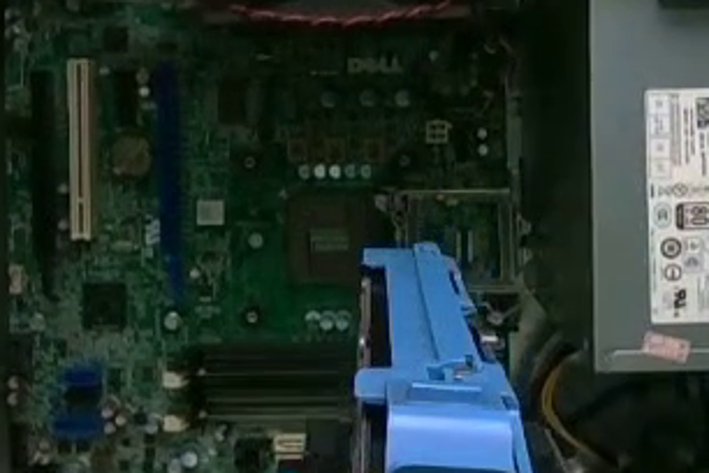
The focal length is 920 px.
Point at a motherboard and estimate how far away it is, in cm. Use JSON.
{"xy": [207, 163], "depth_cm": 44.4}
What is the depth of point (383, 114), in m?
0.443
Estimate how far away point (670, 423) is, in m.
0.452
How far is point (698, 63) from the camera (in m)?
0.303
